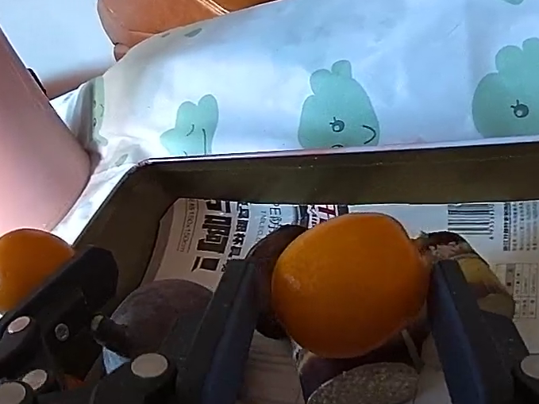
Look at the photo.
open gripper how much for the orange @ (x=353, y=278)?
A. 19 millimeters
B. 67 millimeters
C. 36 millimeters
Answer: C
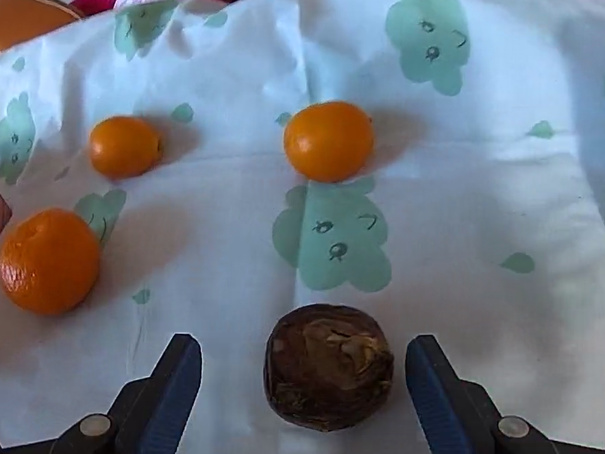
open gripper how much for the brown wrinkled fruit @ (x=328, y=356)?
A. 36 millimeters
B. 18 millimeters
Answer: A
